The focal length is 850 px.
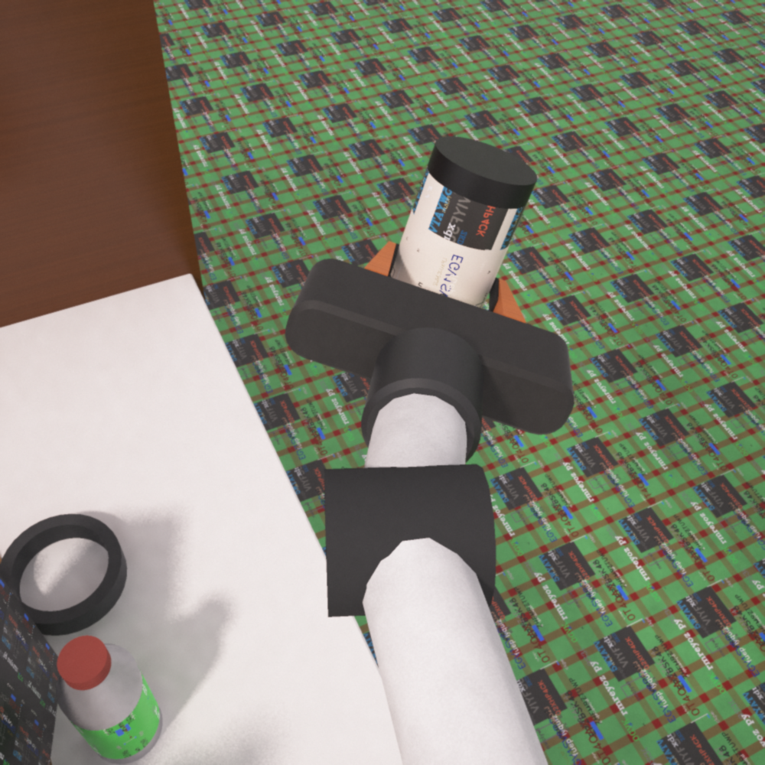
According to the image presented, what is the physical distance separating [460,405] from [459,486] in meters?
0.070

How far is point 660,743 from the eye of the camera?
1.507m

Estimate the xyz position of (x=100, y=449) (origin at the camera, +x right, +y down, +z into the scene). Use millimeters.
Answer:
(-262, 62, 785)

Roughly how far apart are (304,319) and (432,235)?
11.6 centimetres

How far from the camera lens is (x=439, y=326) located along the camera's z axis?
0.434 m

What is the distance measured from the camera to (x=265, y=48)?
2.834 metres

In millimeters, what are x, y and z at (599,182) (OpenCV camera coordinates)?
(635, -586, 2476)

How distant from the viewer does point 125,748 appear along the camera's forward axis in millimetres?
593

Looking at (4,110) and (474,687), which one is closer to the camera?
(474,687)

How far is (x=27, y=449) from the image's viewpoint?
2.564 feet

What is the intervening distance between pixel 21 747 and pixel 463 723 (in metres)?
0.431

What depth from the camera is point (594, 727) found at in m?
1.519

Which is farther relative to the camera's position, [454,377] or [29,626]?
[29,626]

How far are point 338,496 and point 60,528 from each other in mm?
487

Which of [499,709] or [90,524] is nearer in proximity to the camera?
[499,709]

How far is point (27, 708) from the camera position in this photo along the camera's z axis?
0.575 m

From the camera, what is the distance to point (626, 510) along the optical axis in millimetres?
1799
